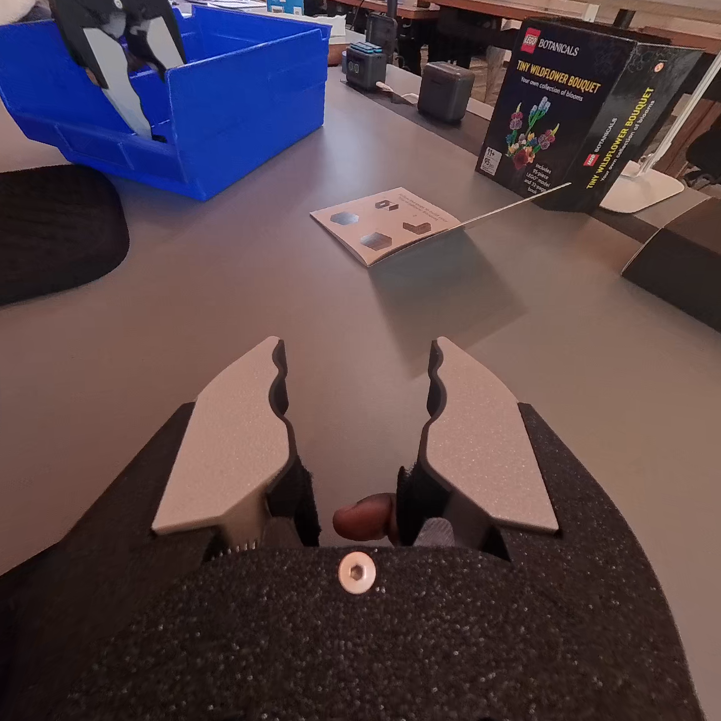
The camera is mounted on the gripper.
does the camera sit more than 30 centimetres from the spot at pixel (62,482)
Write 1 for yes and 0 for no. 0
